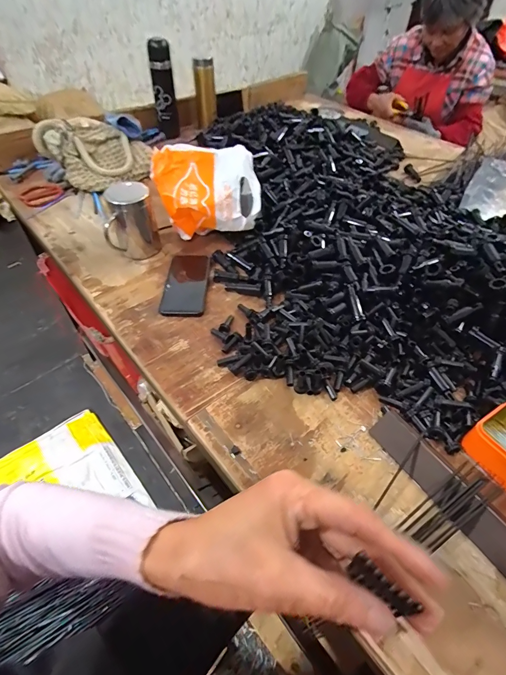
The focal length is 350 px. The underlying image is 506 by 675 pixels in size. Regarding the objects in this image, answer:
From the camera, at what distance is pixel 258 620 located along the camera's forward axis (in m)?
0.884

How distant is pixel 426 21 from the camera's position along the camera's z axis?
1071mm

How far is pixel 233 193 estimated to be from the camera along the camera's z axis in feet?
2.108

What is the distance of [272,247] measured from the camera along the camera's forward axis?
2.160 ft

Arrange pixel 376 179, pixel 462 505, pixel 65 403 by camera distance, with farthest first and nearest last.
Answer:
pixel 65 403 > pixel 376 179 > pixel 462 505

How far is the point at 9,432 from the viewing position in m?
1.212

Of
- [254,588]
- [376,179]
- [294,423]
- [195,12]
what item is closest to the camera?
[254,588]

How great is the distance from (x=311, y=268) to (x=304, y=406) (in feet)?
0.817

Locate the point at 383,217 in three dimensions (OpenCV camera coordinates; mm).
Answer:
(253, -232, 680)

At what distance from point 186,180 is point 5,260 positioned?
160.6cm

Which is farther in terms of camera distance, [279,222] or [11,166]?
[11,166]

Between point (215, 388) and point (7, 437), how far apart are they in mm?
1087

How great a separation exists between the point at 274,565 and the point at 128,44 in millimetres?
2894

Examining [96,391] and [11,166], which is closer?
[11,166]

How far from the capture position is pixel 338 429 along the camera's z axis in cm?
45.8

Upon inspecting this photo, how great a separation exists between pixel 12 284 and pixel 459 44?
6.483 feet

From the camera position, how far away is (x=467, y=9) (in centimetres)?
104.9

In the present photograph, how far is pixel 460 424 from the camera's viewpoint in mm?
448

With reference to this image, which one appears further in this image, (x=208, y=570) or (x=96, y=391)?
(x=96, y=391)

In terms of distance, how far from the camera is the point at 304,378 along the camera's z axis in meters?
0.491

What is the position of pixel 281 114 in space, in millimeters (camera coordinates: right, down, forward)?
(81, -625, 984)

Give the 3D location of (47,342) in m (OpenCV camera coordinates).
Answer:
(-0.843, 0.022, 1.440)

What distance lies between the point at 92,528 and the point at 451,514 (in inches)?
13.78
